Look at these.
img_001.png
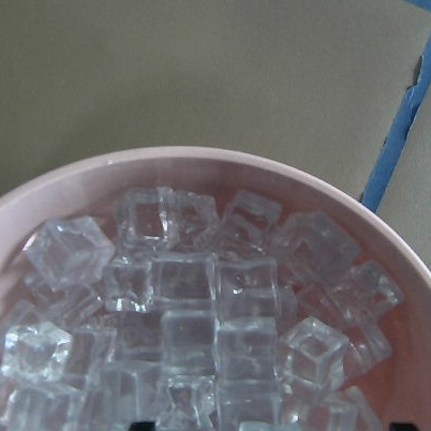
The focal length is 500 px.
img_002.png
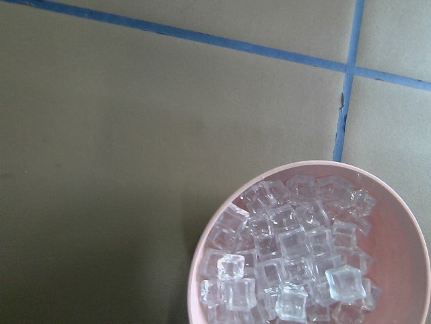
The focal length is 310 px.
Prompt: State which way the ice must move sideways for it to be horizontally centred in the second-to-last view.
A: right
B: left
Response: A

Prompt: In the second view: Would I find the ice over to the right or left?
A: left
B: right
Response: B

